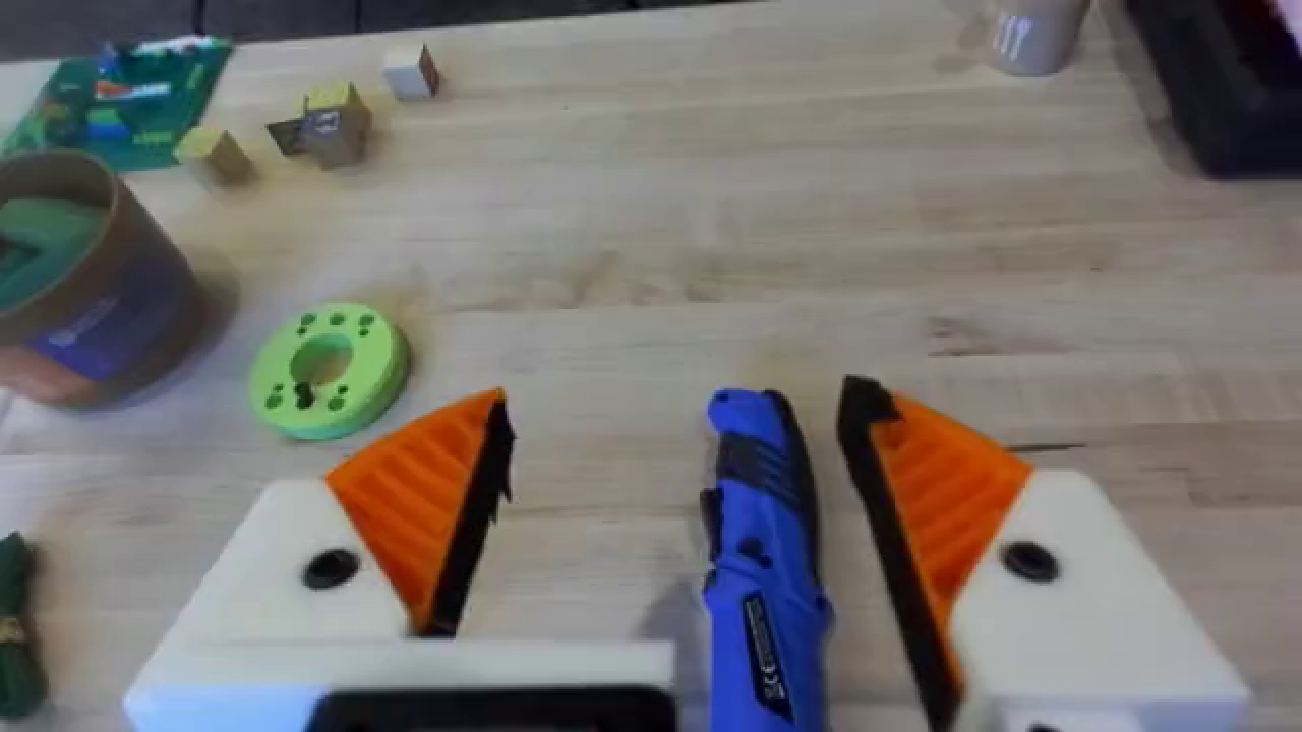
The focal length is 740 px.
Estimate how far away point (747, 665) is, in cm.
30.8
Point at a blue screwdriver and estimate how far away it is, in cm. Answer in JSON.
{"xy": [763, 539], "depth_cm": 33.8}
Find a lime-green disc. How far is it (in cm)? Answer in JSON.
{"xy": [326, 371], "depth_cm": 45.5}
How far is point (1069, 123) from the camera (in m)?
0.509
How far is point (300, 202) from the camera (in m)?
0.546
